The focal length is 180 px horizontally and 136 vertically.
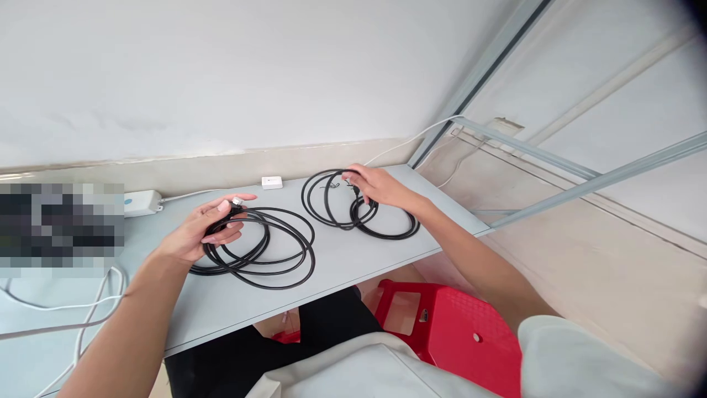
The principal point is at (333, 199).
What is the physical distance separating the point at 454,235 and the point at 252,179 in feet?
1.624

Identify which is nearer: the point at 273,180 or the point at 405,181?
the point at 273,180

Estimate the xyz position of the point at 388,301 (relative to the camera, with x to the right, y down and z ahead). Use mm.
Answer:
(251, 619, 798)

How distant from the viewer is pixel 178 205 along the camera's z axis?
0.431 meters

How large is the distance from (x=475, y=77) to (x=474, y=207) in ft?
1.807

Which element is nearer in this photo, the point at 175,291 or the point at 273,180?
the point at 175,291

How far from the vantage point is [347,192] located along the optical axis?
520 millimetres

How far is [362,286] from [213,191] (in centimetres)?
97.3

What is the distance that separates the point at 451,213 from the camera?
0.541m

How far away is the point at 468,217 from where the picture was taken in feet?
1.684

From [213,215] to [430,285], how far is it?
775 mm

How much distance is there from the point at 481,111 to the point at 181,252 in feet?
2.937

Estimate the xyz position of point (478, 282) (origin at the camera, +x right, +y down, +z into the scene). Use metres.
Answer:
(0.237, 0.182, 0.286)

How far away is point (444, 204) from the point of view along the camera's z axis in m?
0.565

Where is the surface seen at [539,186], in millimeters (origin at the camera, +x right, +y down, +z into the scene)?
(593, -45, 505)

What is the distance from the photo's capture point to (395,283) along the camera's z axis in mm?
812

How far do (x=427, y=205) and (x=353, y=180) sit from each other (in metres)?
0.141

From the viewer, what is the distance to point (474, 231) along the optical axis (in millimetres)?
492

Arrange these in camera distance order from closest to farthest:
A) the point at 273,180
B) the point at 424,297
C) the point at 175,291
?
the point at 175,291
the point at 273,180
the point at 424,297

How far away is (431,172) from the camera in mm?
774

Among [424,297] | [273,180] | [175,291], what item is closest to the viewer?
[175,291]

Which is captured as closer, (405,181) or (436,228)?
(436,228)

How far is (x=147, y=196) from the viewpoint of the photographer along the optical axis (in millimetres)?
403
